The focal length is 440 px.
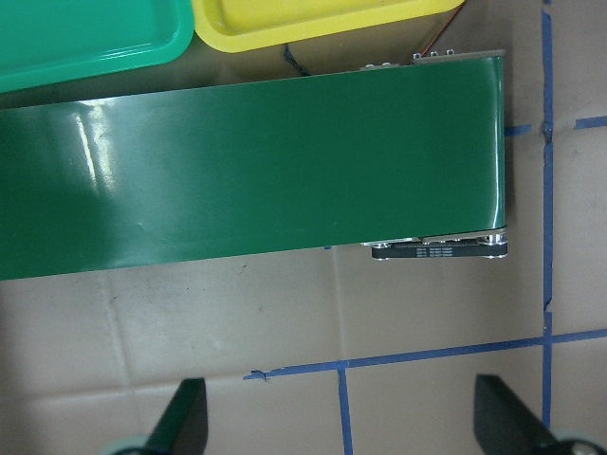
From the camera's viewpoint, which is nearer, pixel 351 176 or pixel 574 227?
pixel 351 176

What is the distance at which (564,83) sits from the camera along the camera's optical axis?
17.38 inches

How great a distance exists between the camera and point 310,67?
43.3 centimetres

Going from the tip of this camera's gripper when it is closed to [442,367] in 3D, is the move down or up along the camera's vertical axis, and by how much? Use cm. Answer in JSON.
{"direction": "down", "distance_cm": 10.5}

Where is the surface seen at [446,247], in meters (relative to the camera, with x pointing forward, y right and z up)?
(0.417, 0.130, -0.022)

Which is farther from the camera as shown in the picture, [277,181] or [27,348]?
[27,348]

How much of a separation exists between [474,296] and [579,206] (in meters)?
0.146

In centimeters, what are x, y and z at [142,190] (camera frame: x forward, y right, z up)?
(38.2, -14.5, 3.0)

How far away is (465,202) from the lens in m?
0.393

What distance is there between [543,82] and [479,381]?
399 mm

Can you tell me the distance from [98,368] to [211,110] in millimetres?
327

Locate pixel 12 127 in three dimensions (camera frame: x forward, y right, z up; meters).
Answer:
(0.367, -0.250, 0.082)

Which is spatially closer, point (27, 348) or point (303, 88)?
point (303, 88)

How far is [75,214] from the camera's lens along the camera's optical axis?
1.258 feet

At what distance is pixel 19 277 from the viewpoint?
39.0cm

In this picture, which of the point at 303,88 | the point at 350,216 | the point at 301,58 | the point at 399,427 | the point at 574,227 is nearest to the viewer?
the point at 303,88

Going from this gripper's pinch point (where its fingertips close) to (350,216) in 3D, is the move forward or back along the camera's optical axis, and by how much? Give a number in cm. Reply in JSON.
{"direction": "forward", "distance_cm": 23.3}

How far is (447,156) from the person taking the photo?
38.4 centimetres

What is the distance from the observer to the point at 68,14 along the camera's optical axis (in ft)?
1.357

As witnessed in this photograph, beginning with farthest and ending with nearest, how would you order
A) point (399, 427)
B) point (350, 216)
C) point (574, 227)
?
point (399, 427)
point (574, 227)
point (350, 216)

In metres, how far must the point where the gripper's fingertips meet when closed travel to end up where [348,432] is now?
0.409

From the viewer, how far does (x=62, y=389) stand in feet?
1.635

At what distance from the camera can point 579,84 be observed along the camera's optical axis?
44.2 cm

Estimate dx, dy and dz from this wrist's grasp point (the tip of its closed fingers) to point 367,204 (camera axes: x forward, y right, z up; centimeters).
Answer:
(23.1, 4.1, 7.8)

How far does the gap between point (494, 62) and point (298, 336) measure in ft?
1.100

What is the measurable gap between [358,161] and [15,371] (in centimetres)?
44.9

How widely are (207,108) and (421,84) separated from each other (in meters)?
0.182
